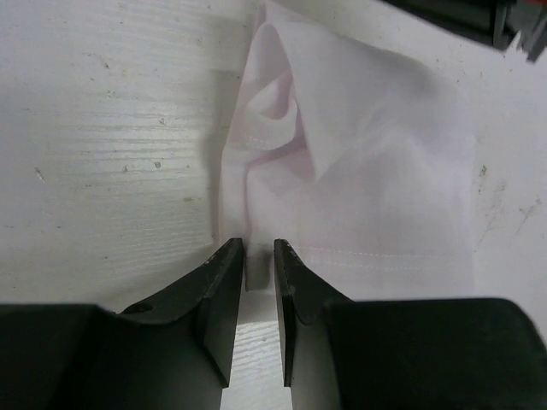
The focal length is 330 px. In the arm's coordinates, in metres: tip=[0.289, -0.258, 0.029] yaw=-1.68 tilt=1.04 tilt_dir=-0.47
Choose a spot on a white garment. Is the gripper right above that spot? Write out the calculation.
White garment: at (348, 154)
Going straight down, the gripper lands at: (242, 245)
Gap right in the image: about 0.067 m
Gap up in the image: about 0.052 m
Image right, in the arm's axes = (cos(yaw), sin(yaw)) = (cos(-1.68), sin(-1.68)) = (-0.109, -0.994)
Image up, in the arm's axes = (-sin(yaw), cos(yaw)) = (0.994, -0.109)
Move = gap right * image right + gap up * image up = 0.067 * (-0.109, -0.994) + 0.052 * (0.994, -0.109) = (0.044, -0.072) m
Goal = tip + move = (0.289, -0.258) + (0.044, -0.072) = (0.333, -0.330) m
Length of the move = sqrt(0.044^2 + (-0.072)^2) = 0.084 m
Lined up (within 0.02 m)? 0.084 >= 0.02, so no
